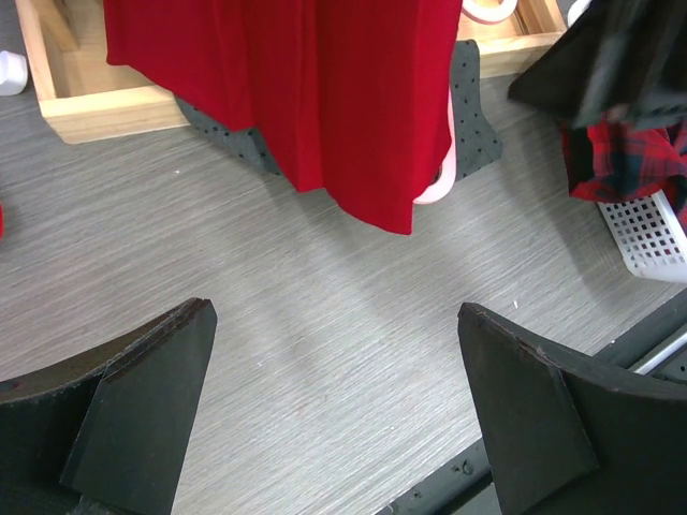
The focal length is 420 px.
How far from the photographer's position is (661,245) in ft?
1.437

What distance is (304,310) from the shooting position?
16.30 inches

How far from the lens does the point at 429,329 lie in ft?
1.441

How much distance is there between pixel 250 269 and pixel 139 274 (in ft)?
0.332

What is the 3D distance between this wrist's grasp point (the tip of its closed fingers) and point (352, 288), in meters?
0.281

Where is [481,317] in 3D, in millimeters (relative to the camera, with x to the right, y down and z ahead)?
(41, 17, 126)

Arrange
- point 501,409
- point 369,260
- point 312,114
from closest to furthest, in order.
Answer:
point 501,409, point 312,114, point 369,260

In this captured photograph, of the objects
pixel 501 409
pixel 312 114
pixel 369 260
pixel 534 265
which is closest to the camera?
pixel 501 409

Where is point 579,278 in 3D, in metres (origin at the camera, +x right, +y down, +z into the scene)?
(0.277, 0.022, 0.495)

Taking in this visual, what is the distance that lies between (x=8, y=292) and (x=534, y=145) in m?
0.575

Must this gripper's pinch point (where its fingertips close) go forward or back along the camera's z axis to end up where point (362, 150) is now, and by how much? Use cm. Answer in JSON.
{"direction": "forward", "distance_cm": 13.3}

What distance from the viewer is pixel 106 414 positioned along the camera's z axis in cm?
8.1

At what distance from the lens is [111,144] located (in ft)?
1.324

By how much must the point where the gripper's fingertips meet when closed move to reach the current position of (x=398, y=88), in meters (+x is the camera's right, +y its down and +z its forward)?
(0.033, -0.113, 0.083)

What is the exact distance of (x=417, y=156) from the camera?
0.269m

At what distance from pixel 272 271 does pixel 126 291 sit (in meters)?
0.133

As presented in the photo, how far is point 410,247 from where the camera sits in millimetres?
453

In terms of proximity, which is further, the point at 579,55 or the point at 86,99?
the point at 86,99

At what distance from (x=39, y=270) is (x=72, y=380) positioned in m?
0.367

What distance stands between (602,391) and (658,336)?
55.8 centimetres

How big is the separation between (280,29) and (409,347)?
30.7cm

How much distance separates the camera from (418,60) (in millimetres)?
220

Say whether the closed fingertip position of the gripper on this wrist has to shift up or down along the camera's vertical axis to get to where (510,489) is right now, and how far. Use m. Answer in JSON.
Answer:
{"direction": "down", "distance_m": 0.040}

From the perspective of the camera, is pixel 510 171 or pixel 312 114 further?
pixel 510 171

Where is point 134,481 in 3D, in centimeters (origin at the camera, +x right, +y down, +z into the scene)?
(-4.7, 4.9, 9.2)

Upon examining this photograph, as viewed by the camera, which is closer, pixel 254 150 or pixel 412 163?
pixel 412 163

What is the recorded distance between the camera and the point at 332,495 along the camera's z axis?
38.5cm
